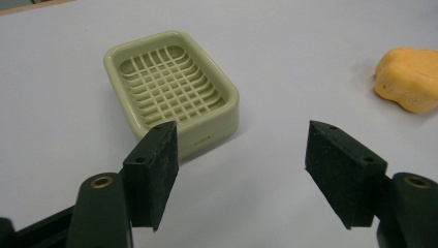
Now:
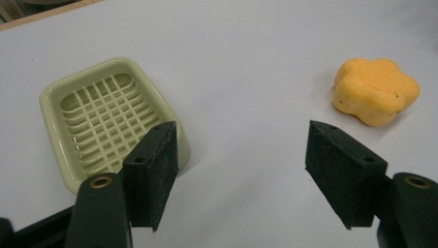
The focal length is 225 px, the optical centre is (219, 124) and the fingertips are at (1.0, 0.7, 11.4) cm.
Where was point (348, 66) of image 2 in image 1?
[394, 53]
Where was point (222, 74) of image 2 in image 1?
[265, 57]
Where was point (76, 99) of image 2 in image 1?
[132, 65]
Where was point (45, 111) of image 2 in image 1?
[110, 70]
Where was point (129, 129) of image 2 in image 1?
[184, 94]
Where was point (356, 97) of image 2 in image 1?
[401, 82]
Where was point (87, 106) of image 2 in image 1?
[142, 72]
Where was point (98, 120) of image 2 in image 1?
[154, 84]
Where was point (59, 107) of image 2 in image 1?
[119, 70]
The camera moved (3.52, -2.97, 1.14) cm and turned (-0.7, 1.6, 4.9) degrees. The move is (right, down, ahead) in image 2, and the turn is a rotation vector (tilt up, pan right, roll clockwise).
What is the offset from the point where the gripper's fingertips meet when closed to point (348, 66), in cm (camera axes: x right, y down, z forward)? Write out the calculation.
Same point in image 1: (394, 53)
Lens distortion: small
Without the rotation = (394, 53) rotated by (0.7, -1.6, -4.9) degrees = (378, 37)
Disparity in x = 378 - 348 = 30 px
Pixels from centre = 378 - 219 = 159 px
Depth = (focal length * move right - pixels from centre * move ahead) / disparity = (225 * 3.52 - 159 * 1.14) / 30 = (792 - 181.26) / 30 = 610.74 / 30 = 20.4 cm
Right of the camera: about 11.9 cm
Down from the camera: about -5.3 cm
Offset = (right, down, depth) - fingertips = (11.9, -5.3, 20.4) - (1.0, 0.7, 11.4) = (10.9, -6.0, 9.0) cm
Would the fingertips close on that exact spot? no
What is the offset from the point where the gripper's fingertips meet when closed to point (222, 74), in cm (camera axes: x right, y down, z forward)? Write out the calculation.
Same point in image 1: (265, 57)
Lens distortion: small
Without the rotation = (265, 57) rotated by (0.7, -1.6, -4.9) degrees = (253, 51)
Disparity in x = 253 - 222 = 31 px
Pixels from centre = 253 - 219 = 34 px
Depth = (focal length * move right - pixels from centre * move ahead) / disparity = (225 * 3.52 - 34 * 1.14) / 31 = (792 - 38.76) / 31 = 753.24 / 31 = 24.3 cm
Right of the camera = (x - centre x) * depth / focal length = (222 - 219) * 24.3 / 225 = 0.3 cm
Down from the camera = (y - centre y) * depth / focal length = (74 - 124) * 24.3 / 225 = -5.4 cm
Offset = (right, down, depth) - fingertips = (0.3, -5.4, 24.3) - (1.0, 0.7, 11.4) = (-0.7, -6.1, 12.9) cm
Would the fingertips close on that exact spot? no
